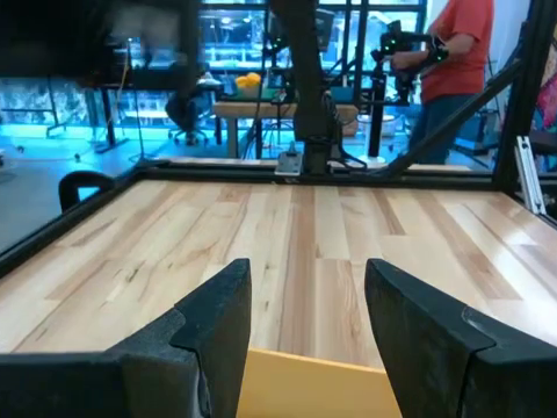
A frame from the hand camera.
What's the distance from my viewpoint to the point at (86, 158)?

About 158.9 in

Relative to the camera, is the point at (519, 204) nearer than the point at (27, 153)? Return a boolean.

True

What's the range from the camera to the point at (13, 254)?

About 17.7 in

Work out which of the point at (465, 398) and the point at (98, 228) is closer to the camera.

The point at (465, 398)

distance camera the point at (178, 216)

About 23.8 in

